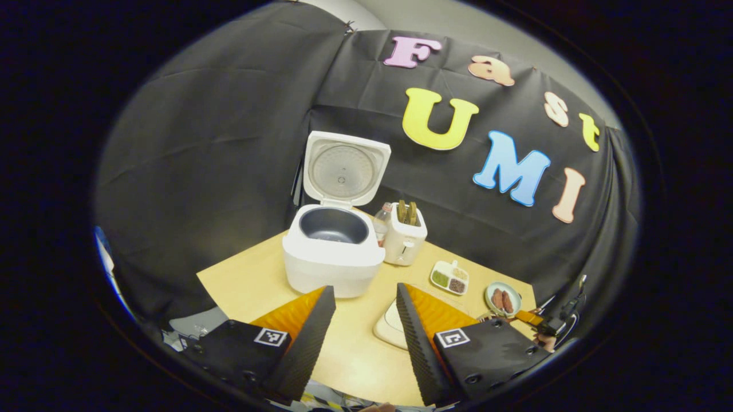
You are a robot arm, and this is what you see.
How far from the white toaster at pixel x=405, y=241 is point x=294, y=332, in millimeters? 567
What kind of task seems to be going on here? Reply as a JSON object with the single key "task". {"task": "handling kitchen items on a table with a gripper"}
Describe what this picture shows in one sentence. A fisheye view past two gripper fingers shows a light wooden table with an open white rice cooker, a white toaster and some dishes of food, in front of a black curtain with colourful letters on it.
